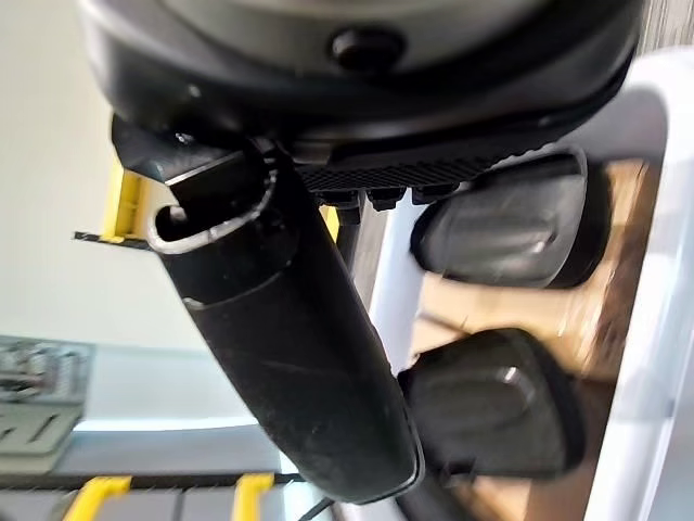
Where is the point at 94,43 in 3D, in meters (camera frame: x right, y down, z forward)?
(-0.036, -0.032, 0.046)

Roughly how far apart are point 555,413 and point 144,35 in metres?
0.372

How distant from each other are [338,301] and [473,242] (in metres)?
0.380

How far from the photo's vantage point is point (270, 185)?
2.37 inches

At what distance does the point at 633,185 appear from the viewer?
0.304 meters

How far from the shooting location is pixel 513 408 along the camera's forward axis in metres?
0.339

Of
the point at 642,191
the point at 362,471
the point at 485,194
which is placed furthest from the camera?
the point at 485,194

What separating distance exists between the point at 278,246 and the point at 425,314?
20.31 inches

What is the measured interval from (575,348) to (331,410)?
1.079 ft

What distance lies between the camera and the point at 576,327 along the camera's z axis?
1.041 feet

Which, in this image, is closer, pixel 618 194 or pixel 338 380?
pixel 338 380

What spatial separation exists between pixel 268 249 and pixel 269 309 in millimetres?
12

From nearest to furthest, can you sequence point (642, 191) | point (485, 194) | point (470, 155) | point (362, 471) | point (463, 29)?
point (463, 29), point (470, 155), point (362, 471), point (642, 191), point (485, 194)

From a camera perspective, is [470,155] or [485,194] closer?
[470,155]

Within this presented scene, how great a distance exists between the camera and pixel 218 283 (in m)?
0.061

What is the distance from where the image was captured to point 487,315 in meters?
0.426

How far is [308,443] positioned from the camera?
0.081m

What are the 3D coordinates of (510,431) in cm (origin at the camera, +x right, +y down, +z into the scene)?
(16.8, 16.6, 33.8)

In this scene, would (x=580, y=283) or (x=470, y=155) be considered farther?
(x=580, y=283)

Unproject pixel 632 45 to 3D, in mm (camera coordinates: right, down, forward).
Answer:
(47, -37, 53)

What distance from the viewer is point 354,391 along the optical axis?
0.076m

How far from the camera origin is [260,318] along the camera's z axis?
65 mm

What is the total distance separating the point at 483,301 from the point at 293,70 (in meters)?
0.442
